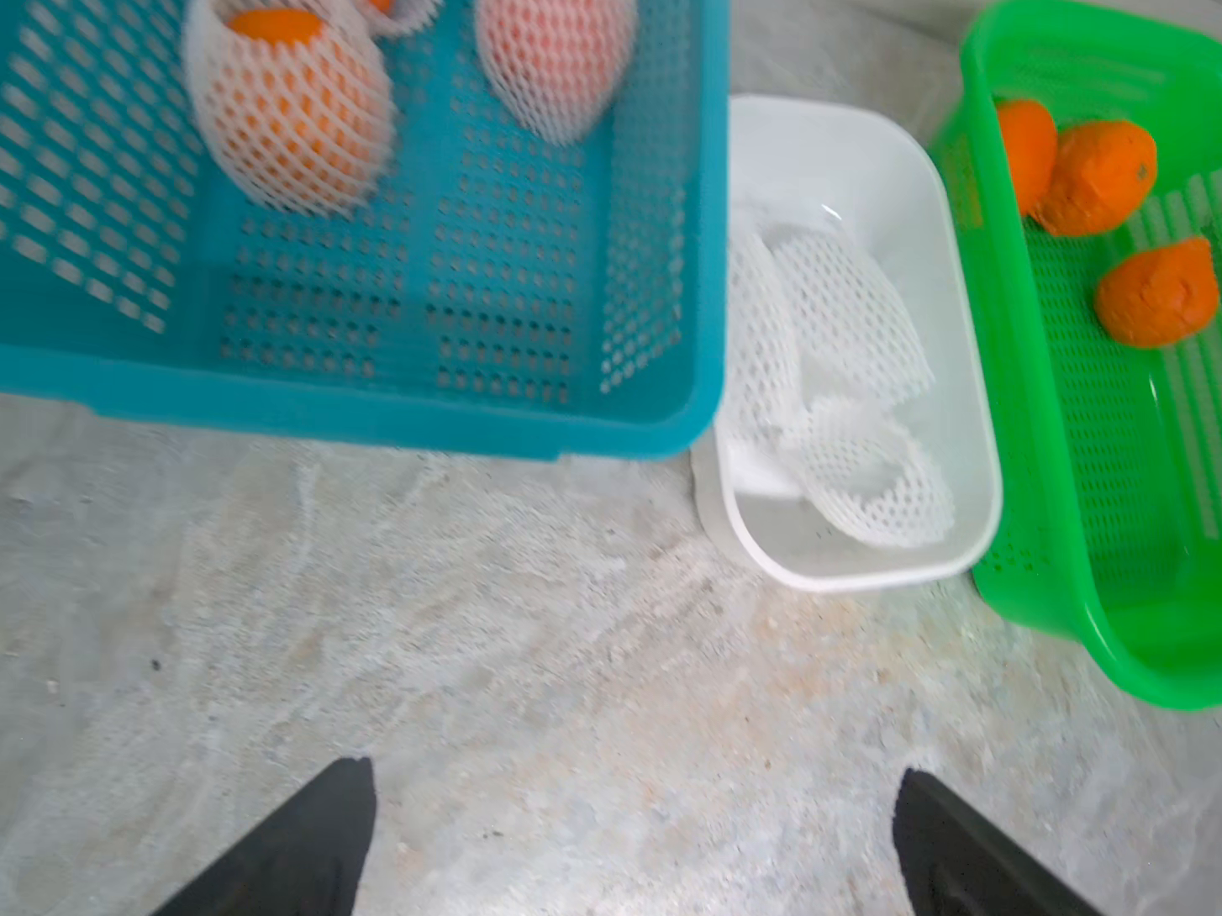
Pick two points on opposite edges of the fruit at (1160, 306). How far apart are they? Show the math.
Physical size ≈ 6.2 cm
Opposite edges: (1144, 252), (1171, 343)
Size in pixels = √((1171 - 1144)² + (343 - 252)²) = 95 px
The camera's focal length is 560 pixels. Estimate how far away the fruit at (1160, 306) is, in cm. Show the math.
Distance from the camera = focal length × physical size / size in pixels = 560 × 6.2 / 95 = 36.5 cm
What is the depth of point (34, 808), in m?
0.216
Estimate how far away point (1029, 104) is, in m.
0.345
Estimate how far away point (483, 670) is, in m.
0.269
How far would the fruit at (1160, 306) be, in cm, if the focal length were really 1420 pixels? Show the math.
Distance from the camera = focal length × physical size / size in pixels = 1420 × 6.2 / 95 = 92.7 cm
